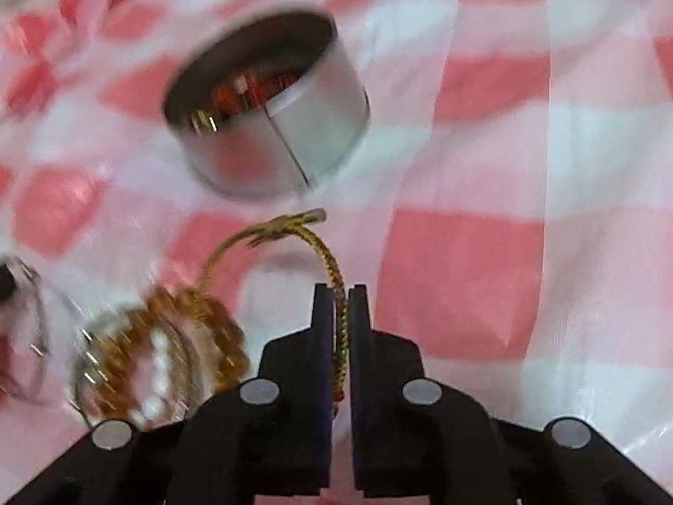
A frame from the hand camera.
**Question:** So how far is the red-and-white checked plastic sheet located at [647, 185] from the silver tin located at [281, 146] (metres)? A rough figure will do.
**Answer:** around 0.15 metres

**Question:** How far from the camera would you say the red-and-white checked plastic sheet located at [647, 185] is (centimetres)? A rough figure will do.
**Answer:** around 15 centimetres

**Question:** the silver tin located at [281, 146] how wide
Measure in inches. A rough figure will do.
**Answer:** around 3 inches

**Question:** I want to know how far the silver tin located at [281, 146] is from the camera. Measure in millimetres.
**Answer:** around 208 millimetres

